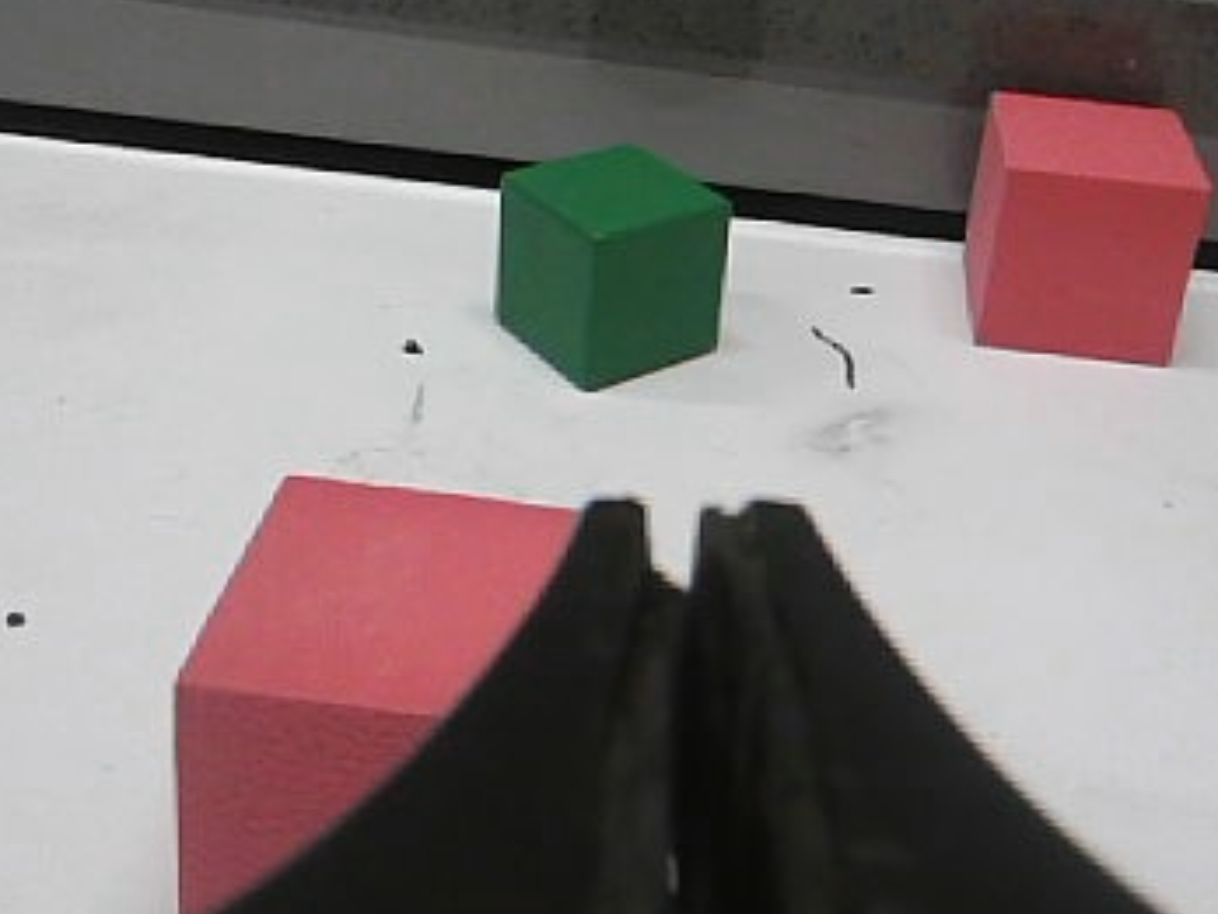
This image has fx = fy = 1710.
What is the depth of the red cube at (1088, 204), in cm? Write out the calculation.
Real size ≈ 7.8 cm
Edge pixels: (1071, 351), (1101, 104)
Size in pixels = √((1101 - 1071)² + (351 - 104)²) = 249 px
Distance from the camera = focal length × real size / size in pixels = 1710 × 7.8 / 249 = 53.6 cm
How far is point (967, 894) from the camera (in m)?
0.07
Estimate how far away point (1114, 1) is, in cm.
54.0
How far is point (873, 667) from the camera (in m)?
0.10
